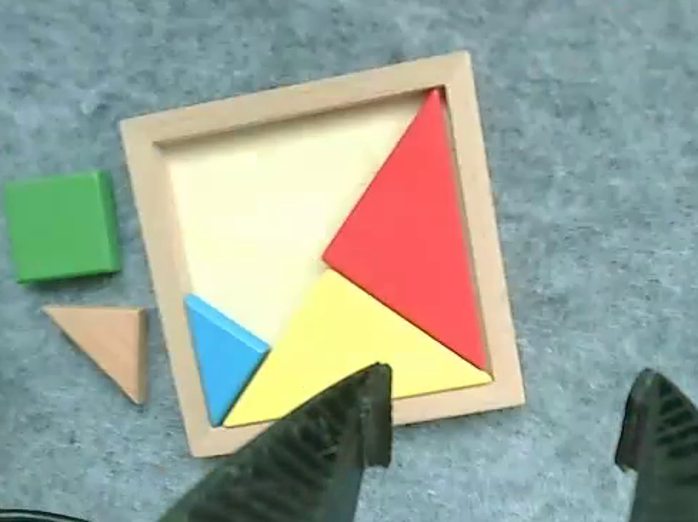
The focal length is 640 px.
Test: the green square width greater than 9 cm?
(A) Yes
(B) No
(B)
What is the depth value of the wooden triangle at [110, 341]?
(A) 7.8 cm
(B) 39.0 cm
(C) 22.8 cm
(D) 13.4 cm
(C)
